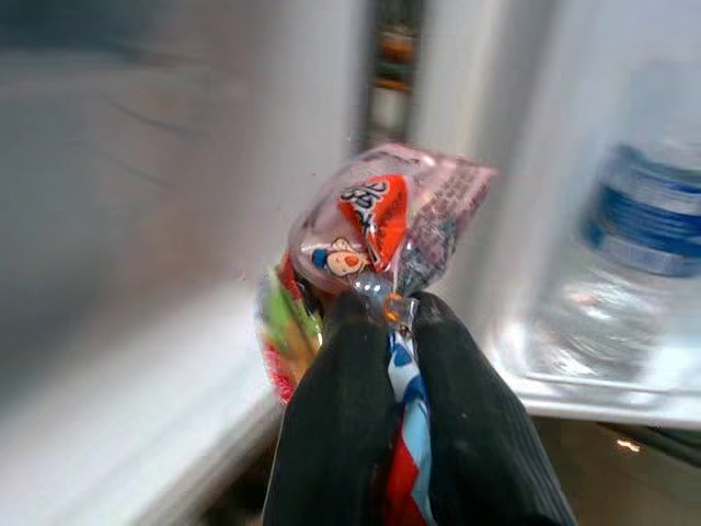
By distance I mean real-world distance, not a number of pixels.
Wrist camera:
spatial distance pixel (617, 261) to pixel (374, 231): 0.25 meters
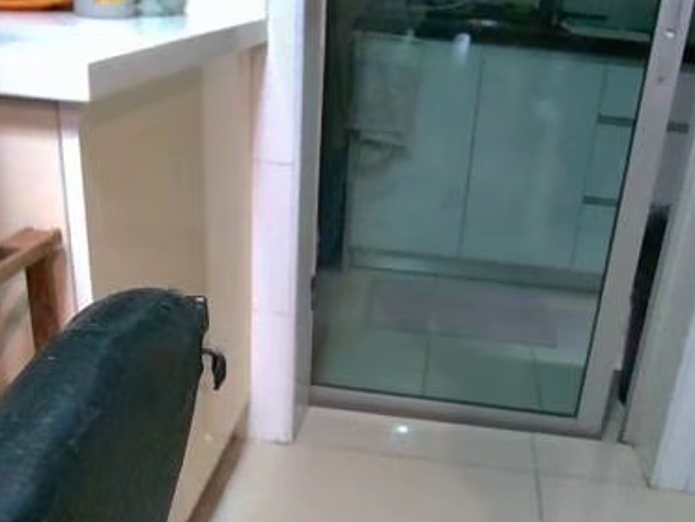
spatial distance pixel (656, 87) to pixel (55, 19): 0.87 meters
